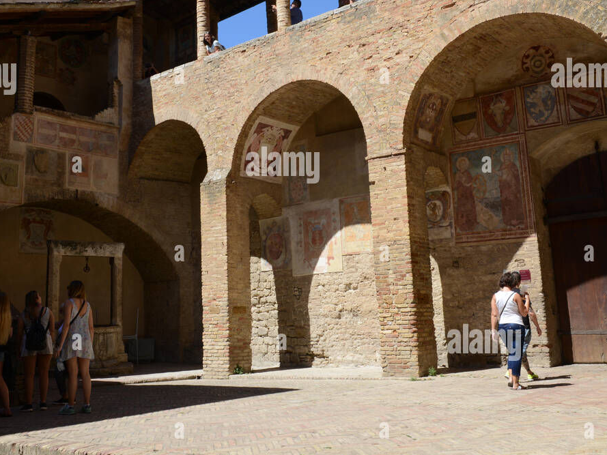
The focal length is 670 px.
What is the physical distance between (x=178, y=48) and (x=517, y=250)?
37.4ft

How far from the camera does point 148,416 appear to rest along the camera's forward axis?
689 cm

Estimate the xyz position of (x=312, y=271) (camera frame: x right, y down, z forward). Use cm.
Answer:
(19, 96, 1462)

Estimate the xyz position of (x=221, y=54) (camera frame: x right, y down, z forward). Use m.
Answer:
(-1.71, -3.61, 13.72)

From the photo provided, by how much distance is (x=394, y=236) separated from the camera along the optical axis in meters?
10.8

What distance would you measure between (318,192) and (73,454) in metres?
10.4

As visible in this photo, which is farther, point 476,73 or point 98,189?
point 98,189

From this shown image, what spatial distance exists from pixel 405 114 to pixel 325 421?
6.13m

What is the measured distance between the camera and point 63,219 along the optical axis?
16.0 m

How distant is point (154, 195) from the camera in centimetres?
1628

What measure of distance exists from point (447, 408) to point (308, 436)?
200 centimetres

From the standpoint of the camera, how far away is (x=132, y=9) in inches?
630

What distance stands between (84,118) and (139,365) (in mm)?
5876

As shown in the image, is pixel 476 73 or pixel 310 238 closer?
pixel 476 73

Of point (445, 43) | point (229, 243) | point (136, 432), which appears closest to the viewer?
point (136, 432)

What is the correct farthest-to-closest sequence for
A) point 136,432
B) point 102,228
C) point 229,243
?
point 102,228
point 229,243
point 136,432

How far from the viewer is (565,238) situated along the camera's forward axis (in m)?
12.2

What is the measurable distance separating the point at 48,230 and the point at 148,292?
2.97 metres

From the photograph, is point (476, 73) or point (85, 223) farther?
point (85, 223)

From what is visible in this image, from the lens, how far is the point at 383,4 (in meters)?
11.4

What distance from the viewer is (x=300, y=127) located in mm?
14342

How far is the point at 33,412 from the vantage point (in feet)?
24.3

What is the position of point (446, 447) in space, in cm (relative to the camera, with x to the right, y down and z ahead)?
(95, 146, 455)
